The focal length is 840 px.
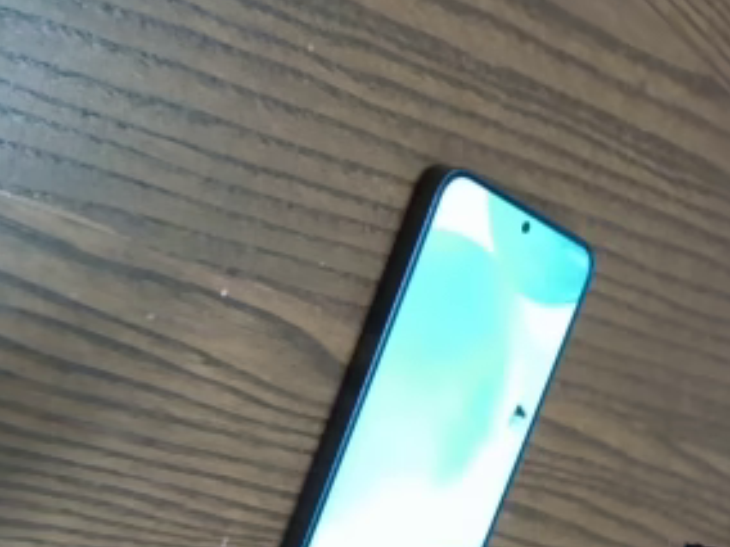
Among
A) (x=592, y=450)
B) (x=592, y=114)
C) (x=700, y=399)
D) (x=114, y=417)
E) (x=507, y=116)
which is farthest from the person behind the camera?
(x=700, y=399)

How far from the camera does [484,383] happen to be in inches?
9.70

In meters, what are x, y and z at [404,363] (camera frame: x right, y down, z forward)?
(0.010, 0.024, 0.224)

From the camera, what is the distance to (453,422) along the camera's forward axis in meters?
0.241

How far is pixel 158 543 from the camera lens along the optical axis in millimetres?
189

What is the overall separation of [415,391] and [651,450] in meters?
0.151

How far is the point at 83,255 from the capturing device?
0.164 m

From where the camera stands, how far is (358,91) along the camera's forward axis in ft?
0.676

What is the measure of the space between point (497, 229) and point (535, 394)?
57 mm

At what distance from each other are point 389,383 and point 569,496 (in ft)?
0.389

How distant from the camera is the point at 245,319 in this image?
7.67 inches

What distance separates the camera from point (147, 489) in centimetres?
18.4

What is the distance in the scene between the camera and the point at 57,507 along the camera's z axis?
0.169 m

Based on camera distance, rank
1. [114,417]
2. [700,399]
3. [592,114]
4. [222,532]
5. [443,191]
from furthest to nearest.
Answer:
[700,399] → [592,114] → [443,191] → [222,532] → [114,417]

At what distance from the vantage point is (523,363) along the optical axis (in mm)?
256

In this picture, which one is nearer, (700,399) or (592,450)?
(592,450)

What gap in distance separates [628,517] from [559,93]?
17.3 centimetres

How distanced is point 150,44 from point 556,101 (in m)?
0.132

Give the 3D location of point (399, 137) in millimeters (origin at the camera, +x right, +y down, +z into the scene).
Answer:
(8, -34, 218)

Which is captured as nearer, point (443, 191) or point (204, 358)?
point (204, 358)

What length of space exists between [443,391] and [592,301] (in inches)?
3.13

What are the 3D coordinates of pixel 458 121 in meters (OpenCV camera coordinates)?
(0.023, -0.039, 0.232)

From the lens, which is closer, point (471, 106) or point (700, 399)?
point (471, 106)
